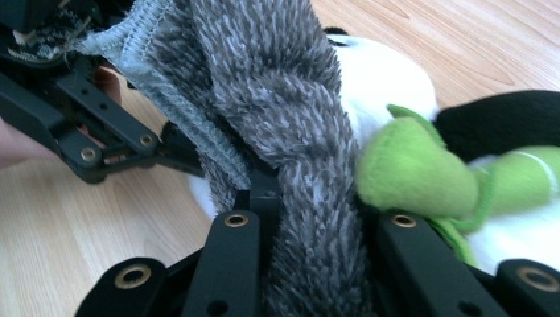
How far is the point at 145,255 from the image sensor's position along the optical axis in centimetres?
20.8

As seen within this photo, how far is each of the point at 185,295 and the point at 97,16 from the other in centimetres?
15.6

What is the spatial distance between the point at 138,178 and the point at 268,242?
0.619 feet

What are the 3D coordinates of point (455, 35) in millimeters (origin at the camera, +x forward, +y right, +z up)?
(234, 145, 101)

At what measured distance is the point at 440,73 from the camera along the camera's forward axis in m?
0.224

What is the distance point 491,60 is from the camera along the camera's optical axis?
22.1 centimetres

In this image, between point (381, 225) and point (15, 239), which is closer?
point (381, 225)

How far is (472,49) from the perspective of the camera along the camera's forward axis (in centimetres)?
22.7

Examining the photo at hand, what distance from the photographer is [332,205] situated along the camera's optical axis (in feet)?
0.253

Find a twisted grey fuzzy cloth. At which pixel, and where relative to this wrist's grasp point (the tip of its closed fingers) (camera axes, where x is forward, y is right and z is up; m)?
[291, 131], offset (-0.028, -0.005, 0.014)

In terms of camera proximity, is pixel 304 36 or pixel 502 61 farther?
pixel 502 61

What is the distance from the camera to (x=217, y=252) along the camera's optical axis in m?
0.061

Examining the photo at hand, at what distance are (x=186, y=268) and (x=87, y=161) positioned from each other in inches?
4.36

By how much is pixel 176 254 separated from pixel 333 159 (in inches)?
6.52

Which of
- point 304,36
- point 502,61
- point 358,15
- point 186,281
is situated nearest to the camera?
point 186,281

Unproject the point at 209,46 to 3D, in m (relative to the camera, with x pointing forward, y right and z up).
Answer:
(0.086, -0.021, 0.033)

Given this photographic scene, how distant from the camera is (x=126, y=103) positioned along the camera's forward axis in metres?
0.263

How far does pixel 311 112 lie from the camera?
85mm
